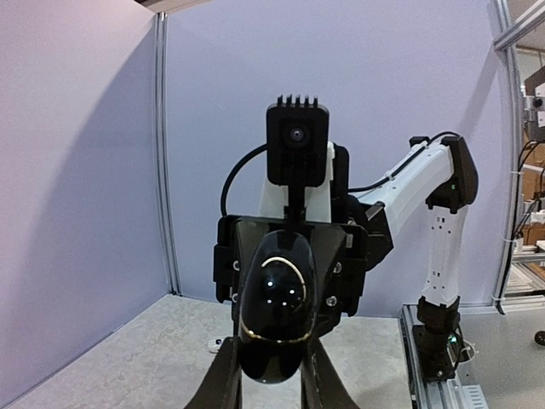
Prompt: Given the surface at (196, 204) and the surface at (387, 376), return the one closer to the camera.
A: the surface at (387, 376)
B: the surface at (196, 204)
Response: A

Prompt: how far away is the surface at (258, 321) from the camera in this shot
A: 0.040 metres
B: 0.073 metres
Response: B

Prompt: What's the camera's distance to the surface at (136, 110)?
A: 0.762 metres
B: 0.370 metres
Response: A

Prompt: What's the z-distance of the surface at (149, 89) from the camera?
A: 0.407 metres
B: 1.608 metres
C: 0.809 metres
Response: C

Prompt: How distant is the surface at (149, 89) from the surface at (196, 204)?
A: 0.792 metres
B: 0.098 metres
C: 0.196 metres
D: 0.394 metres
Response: D

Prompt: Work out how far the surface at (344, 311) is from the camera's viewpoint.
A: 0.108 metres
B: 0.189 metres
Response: B

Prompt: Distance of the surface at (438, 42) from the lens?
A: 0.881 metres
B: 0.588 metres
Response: B

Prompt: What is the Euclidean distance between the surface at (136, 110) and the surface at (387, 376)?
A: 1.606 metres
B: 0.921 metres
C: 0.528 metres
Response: B

